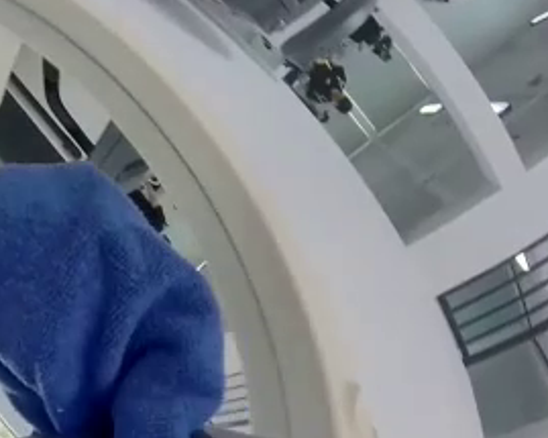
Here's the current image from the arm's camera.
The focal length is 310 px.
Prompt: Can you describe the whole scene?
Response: A bunched-up blue cloth fills the lower left, next to a wide, pale curved rim that sweeps across the picture. Beyond the rim is a smooth white and grey surface, with a tilted view of an indoor space with lights and dark objects along the top. At the right there is a dark-framed panel with horizontal bars.

Prompt: Taking 0.04 metres as the threshold, is the surface at (45, 337) beyond it from the camera? (yes/no)
Response: yes

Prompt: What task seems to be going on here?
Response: It looks like a cloth is being handled, perhaps to wipe the pale curved surface beside it.

Prompt: Which is at less depth: the surface at (58, 355) or the surface at (43, 147)? Reply in plain English.
Response: The surface at (58, 355) is nearer.

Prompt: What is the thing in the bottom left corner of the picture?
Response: It is a crumpled blue cloth.

